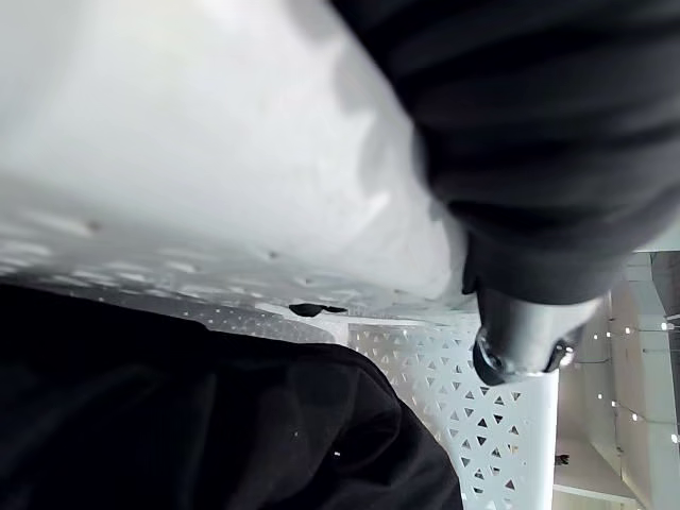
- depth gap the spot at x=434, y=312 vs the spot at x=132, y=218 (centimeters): 6.4
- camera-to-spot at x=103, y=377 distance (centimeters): 7.0
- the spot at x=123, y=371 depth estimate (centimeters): 7.3
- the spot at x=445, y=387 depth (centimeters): 18.7
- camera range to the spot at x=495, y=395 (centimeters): 17.1
